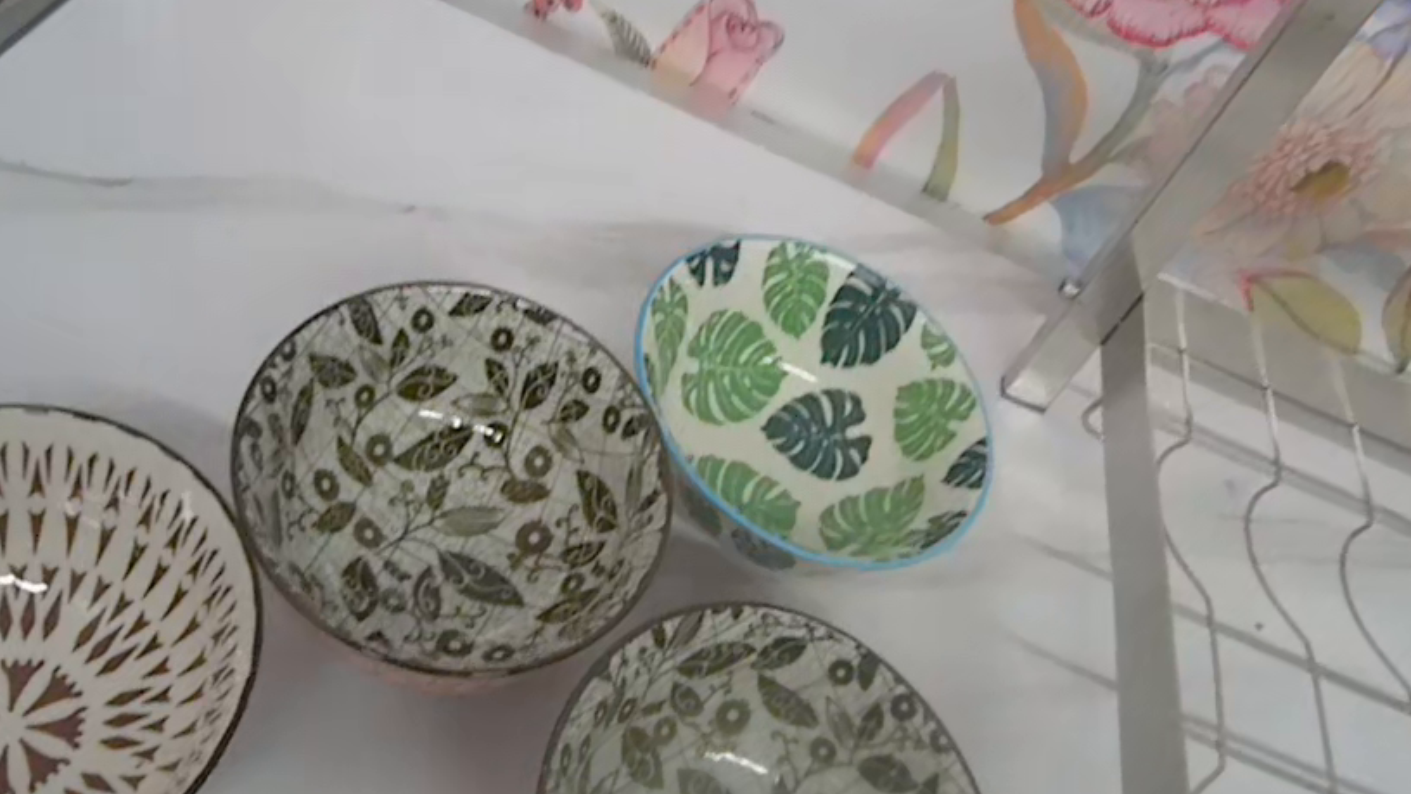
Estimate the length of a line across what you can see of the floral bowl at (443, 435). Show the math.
True span ≈ 10.8 cm
Edge pixels: (408, 284), (487, 679)
Span in pixels = sqrt((487 - 408)^2 + (679 - 284)^2) = 403 px
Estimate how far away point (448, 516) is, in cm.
35.4
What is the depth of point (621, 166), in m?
0.490
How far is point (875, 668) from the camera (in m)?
0.311
